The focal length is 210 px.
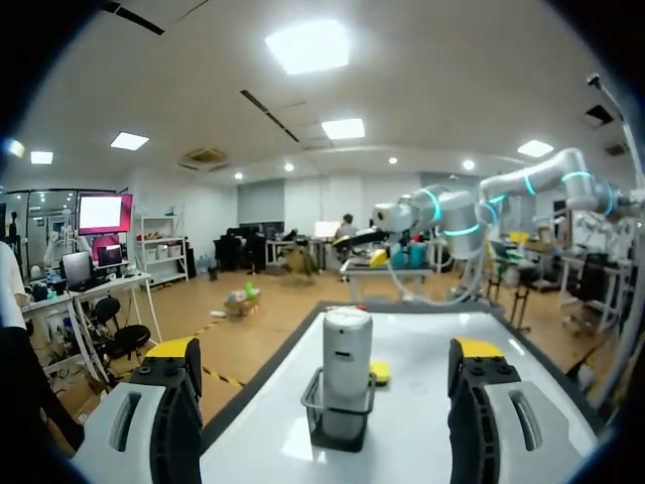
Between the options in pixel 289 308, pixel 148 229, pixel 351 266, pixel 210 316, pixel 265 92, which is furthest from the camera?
pixel 148 229

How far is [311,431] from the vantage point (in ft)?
0.645

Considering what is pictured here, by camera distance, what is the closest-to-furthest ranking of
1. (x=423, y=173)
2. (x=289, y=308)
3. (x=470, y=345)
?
(x=470, y=345) → (x=289, y=308) → (x=423, y=173)

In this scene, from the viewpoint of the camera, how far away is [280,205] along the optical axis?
530.3cm

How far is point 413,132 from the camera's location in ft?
9.619

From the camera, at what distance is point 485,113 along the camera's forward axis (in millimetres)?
1838

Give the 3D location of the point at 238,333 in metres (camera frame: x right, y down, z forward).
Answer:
(-0.946, 0.885, 2.000)

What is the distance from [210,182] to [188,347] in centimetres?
595.7

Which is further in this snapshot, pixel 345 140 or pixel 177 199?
pixel 177 199

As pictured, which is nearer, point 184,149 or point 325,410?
point 325,410

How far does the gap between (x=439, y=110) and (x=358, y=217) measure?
123.76 inches

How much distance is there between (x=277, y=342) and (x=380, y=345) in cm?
166.0

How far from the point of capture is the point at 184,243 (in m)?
4.102

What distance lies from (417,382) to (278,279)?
13.733 feet

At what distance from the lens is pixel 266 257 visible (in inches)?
204.63

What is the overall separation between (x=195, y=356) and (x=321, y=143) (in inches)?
158.73

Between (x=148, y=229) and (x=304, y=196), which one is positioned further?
(x=304, y=196)

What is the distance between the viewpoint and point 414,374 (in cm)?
34.5

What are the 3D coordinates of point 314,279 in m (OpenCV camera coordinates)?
(-0.264, 0.619, 4.352)

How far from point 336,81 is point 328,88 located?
16.0 centimetres

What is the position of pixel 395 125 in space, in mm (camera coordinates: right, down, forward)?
(1045, -1917, 2782)

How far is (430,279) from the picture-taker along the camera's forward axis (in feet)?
12.762

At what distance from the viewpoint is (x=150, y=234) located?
3324 millimetres
